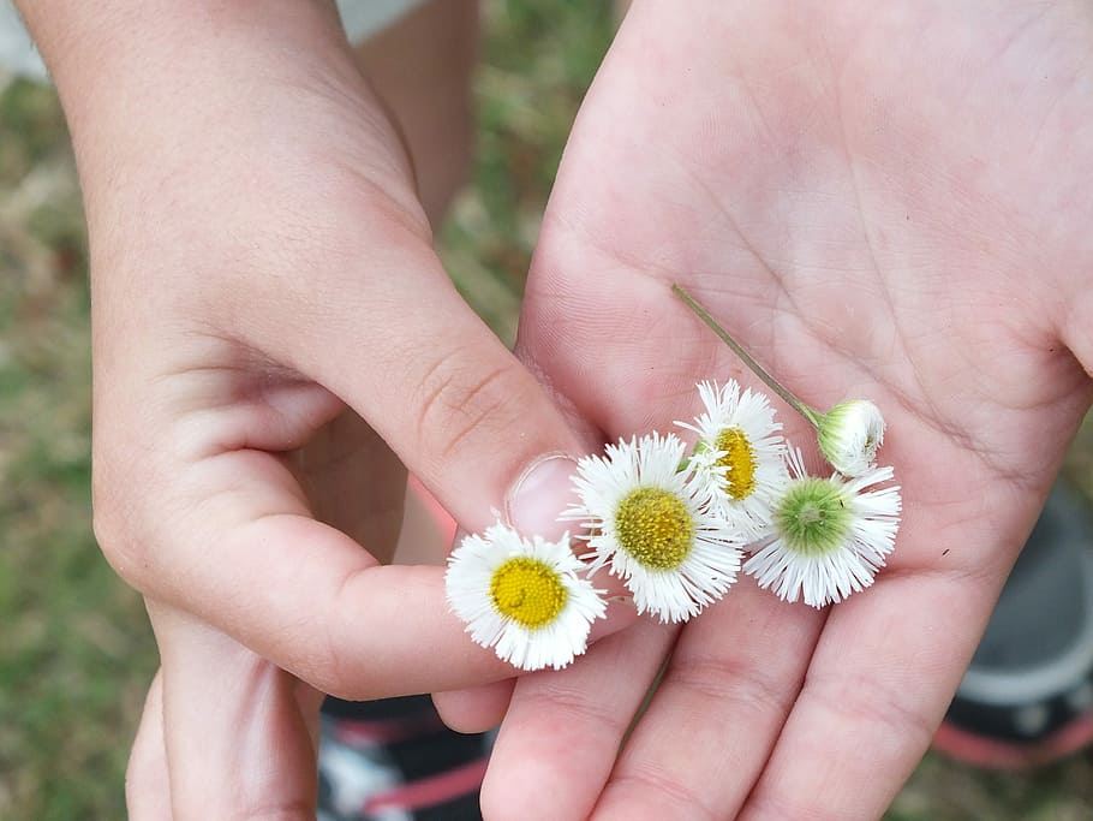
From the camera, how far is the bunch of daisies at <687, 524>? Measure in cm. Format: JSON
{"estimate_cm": 21.1}

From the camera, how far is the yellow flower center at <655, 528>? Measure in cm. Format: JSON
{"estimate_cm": 20.8}

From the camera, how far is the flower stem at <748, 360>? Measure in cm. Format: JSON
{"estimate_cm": 21.7}

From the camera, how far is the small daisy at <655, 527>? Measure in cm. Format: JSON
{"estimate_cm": 20.8}

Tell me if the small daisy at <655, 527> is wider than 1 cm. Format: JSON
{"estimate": true}

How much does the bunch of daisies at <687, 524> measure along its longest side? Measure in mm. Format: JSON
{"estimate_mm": 51}

